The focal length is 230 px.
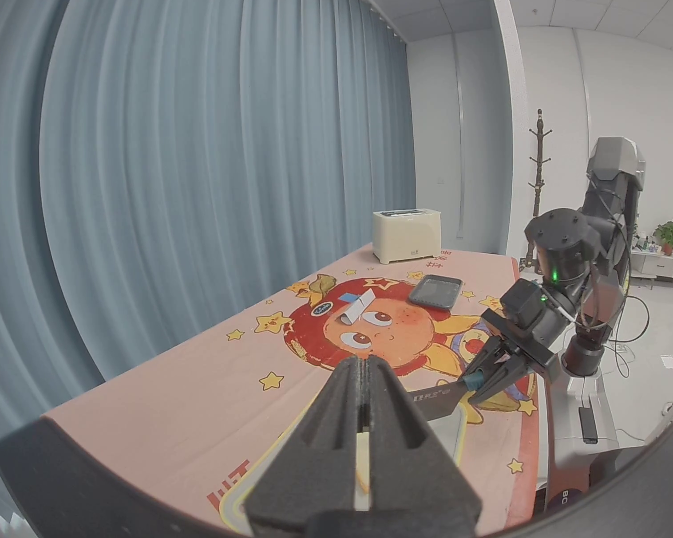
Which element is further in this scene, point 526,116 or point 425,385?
point 526,116

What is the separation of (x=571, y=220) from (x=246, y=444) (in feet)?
1.390

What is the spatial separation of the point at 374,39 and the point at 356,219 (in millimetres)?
1827

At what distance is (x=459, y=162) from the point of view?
2.433 m

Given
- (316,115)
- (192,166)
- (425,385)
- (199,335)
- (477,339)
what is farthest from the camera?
(316,115)

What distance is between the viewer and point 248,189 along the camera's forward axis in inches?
39.32

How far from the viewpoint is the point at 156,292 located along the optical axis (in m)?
0.786

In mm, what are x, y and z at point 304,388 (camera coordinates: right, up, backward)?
(-49, -176, -322)

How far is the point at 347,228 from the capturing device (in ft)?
5.627

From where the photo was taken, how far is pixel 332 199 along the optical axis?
1513 millimetres

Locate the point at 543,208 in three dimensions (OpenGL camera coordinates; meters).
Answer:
(2.256, 0.608, -1.886)

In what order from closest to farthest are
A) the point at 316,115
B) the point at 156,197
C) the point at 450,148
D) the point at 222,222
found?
the point at 156,197
the point at 222,222
the point at 316,115
the point at 450,148

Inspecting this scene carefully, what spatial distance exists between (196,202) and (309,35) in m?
1.232

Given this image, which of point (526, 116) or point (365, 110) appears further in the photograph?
point (365, 110)

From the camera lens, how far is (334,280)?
2.179 feet

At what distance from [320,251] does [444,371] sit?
49.76 inches

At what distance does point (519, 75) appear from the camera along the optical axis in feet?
3.051

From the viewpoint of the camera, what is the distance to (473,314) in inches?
17.13

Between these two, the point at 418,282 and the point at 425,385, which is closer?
the point at 425,385

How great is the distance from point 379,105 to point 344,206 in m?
1.140

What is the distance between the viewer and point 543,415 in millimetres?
202

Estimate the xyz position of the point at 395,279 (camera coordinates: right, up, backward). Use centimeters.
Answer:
(16.3, -3.2, -63.4)

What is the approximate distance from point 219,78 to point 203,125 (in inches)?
9.33
